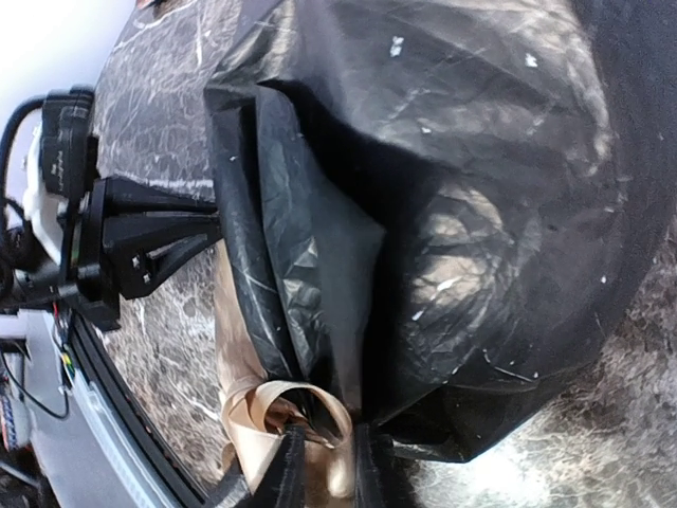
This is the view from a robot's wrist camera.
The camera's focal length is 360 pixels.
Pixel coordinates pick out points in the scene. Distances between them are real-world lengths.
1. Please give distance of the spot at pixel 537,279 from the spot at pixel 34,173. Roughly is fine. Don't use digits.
one hundred ninety-seven millimetres
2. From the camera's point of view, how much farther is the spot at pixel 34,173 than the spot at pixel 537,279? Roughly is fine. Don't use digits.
sixty-two millimetres
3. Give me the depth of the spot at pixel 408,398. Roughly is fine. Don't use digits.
eighty-eight millimetres
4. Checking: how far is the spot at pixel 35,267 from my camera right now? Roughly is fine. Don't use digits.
one hundred seventy-six millimetres
